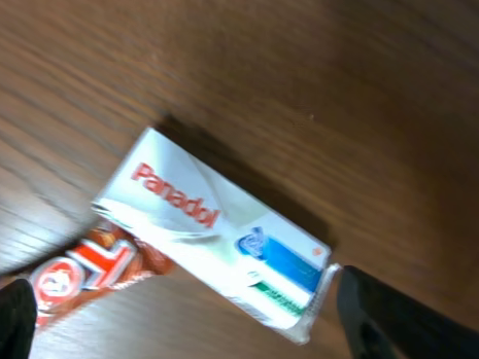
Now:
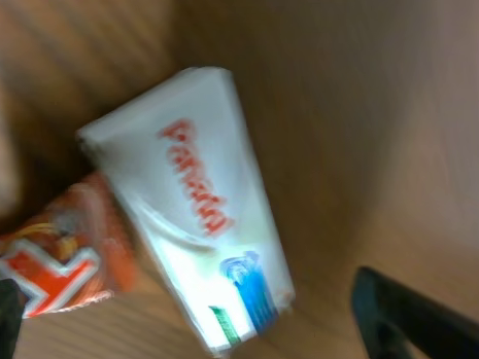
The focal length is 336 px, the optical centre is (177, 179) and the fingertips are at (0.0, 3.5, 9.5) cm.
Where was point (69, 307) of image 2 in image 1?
[122, 282]
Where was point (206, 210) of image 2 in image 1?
[192, 212]
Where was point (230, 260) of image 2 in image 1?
[242, 240]
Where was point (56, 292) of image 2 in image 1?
[108, 270]
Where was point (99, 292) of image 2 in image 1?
[140, 271]
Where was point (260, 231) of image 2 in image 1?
[254, 210]
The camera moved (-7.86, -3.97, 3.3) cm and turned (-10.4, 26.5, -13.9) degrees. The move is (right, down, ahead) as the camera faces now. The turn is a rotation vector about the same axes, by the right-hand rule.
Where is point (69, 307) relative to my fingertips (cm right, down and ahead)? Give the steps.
Match in image 1: (122, 282)
Lens distortion: small
Corrected for the turn = (122, 282) rotated by (10.4, -26.5, 13.9) degrees = (-80, 193)
Disparity in x = -80 - 69 = -149 px
Pixels from centre = -80 - 177 = -257 px
Depth = (focal length * move right - pixels from centre * move ahead) / disparity = (336 * (-7.86) - (-257) * 3.3) / (-149) = (-2640.96 - (-848.1)) / (-149) = -1792.86 / (-149) = 12.0 cm
Right of the camera = (x - centre x) * depth / focal length = (69 - 177) * 12.0 / 336 = -3.9 cm
Down from the camera = (y - centre y) * depth / focal length = (307 - 179) * 12.0 / 336 = 4.6 cm
From the fingertips = (right, down, depth) - fingertips = (-3.9, 4.6, 12.0) - (0.0, 3.5, 9.5) = (-3.9, 1.1, 2.5) cm
Is that point where the fingertips would close? no
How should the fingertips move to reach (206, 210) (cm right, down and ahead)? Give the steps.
Match in image 1: (192, 212)
Lens distortion: small
Corrected for the turn = (192, 212) rotated by (10.4, -26.5, 13.9) degrees = (27, 133)
Disparity in x = 27 - 206 = -179 px
Pixels from centre = 27 - 177 = -150 px
Depth = (focal length * move right - pixels from centre * move ahead) / disparity = (336 * (-7.86) - (-150) * 3.3) / (-179) = (-2640.96 - (-495)) / (-179) = -2145.96 / (-179) = 12.0 cm
Right of the camera = (x - centre x) * depth / focal length = (206 - 177) * 12.0 / 336 = 1.0 cm
Down from the camera = (y - centre y) * depth / focal length = (210 - 179) * 12.0 / 336 = 1.1 cm
From the fingertips = (right, down, depth) - fingertips = (1.0, 1.1, 12.0) - (0.0, 3.5, 9.5) = (1.0, -2.4, 2.5) cm
Is that point where the fingertips would close? no
